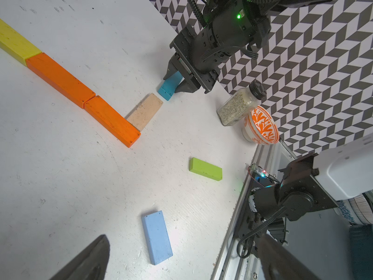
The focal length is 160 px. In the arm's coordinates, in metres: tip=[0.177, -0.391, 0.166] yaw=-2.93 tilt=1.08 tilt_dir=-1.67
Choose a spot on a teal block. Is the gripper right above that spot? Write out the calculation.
Teal block: at (167, 90)
Where the gripper would land: (121, 241)
Error right in the image ≈ 0.048 m
Error up in the image ≈ 0.270 m
Image right, in the arm's axes = (cos(yaw), sin(yaw)) = (cos(-2.93), sin(-2.93)) = (-0.978, -0.210)
Image up, in the arm's axes = (-sin(yaw), cos(yaw)) = (0.210, -0.978)
Move = error right · image right + error up · image up = 0.048 · (-0.978, -0.210) + 0.270 · (0.210, -0.978) = (0.010, -0.274) m
Target = tip + move = (0.177, -0.391) + (0.010, -0.274) = (0.187, -0.665) m
Distance to move = √(0.010² + (-0.274)²) = 0.274 m
Lined up (within 0.02 m)? 0.274 ≥ 0.02, so no
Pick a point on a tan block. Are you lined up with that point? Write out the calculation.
Tan block: at (145, 115)
Where the gripper would land: (121, 241)
Error right in the image ≈ 0.007 m
Error up in the image ≈ 0.190 m
Image right, in the arm's axes = (cos(yaw), sin(yaw)) = (cos(-2.93), sin(-2.93)) = (-0.978, -0.210)
Image up, in the arm's axes = (-sin(yaw), cos(yaw)) = (0.210, -0.978)
Move = error right · image right + error up · image up = 0.007 · (-0.978, -0.210) + 0.190 · (0.210, -0.978) = (0.033, -0.187) m
Target = tip + move = (0.177, -0.391) + (0.033, -0.187) = (0.210, -0.578) m
Distance to move = √(0.033² + (-0.187)²) = 0.190 m
Lined up (within 0.02 m)? 0.190 ≥ 0.02, so no
